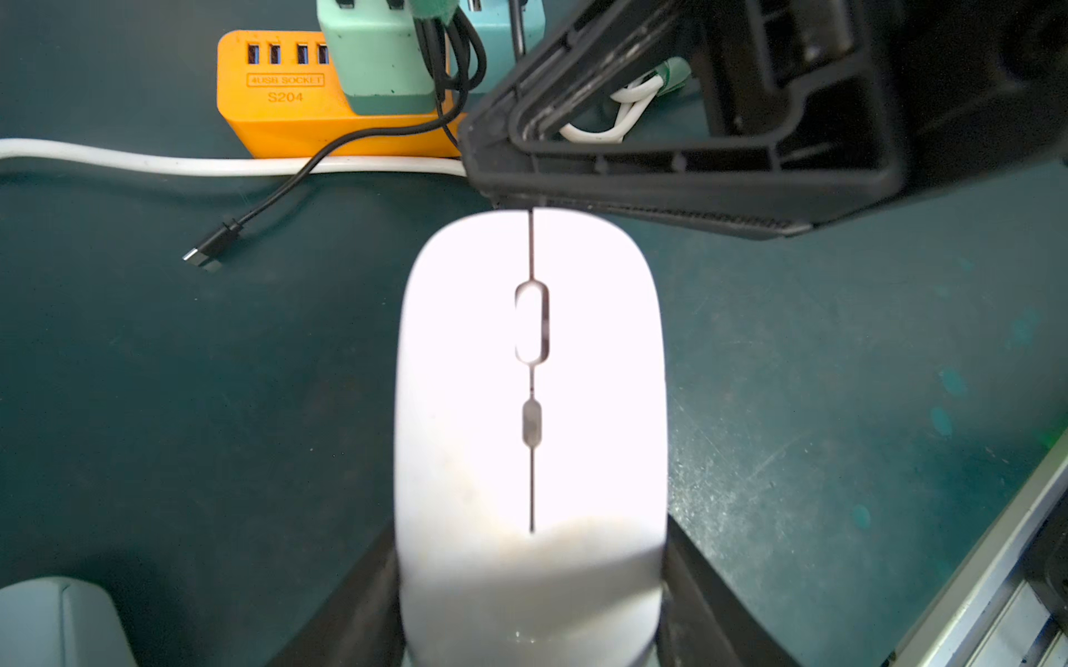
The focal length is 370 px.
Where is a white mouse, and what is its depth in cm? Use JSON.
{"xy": [596, 376], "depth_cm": 7.7}
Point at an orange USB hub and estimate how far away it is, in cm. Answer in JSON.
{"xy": [283, 116], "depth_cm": 17.3}
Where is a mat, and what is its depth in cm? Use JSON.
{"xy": [173, 404], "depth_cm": 16.5}
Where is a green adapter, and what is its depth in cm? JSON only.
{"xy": [376, 63], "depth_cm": 15.6}
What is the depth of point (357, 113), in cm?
17.7
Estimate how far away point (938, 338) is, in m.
0.241
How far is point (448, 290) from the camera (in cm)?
7.8
